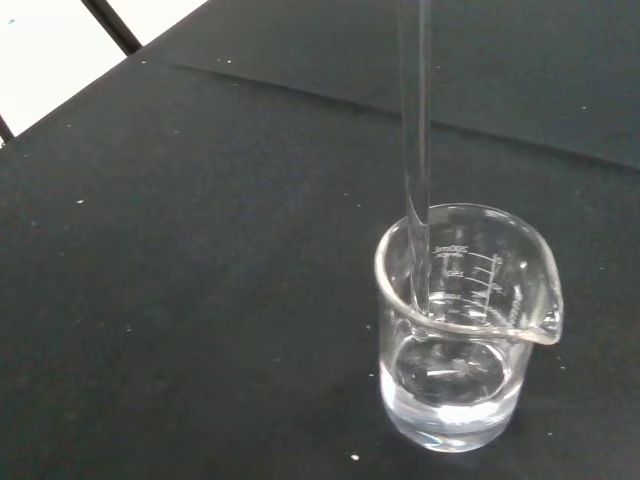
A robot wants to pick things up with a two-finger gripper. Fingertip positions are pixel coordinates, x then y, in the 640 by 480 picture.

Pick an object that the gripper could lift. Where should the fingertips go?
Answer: [[354, 292], [575, 326]]

